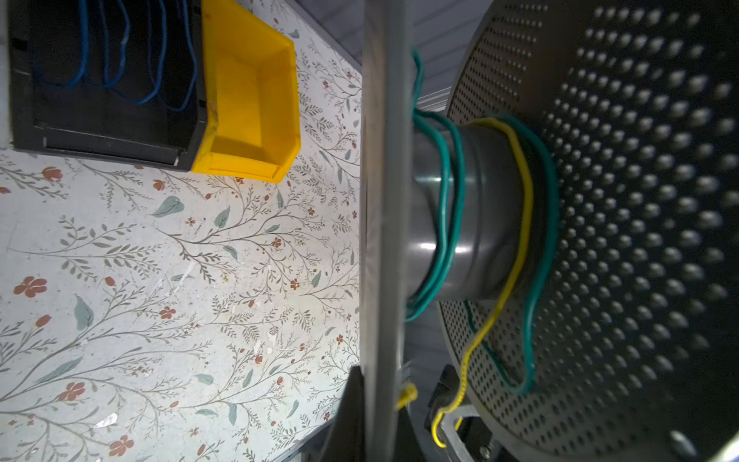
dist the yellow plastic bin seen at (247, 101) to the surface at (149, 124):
13.4cm
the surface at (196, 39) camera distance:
26.1cm
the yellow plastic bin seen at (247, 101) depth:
38.2cm
